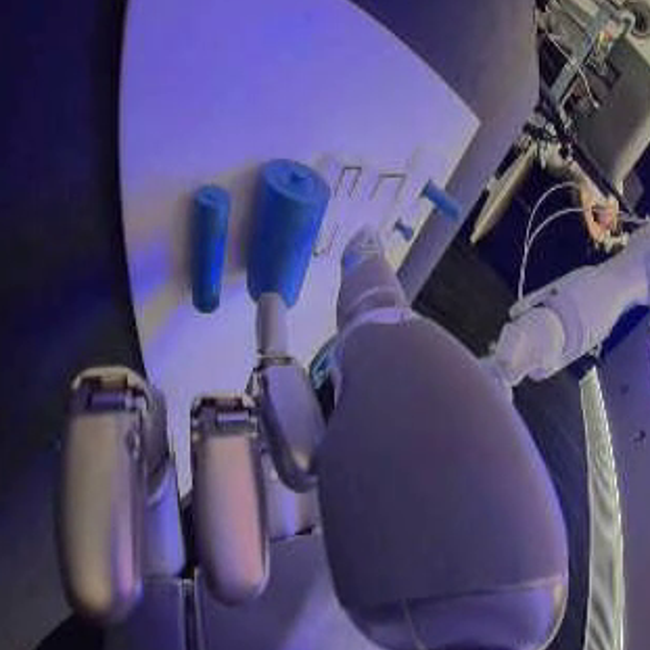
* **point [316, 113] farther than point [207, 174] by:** 0.022 m
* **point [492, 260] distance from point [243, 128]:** 2.566 m
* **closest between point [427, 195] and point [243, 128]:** point [243, 128]
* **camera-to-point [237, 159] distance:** 0.110 m
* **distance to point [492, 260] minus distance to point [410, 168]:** 1.930 m
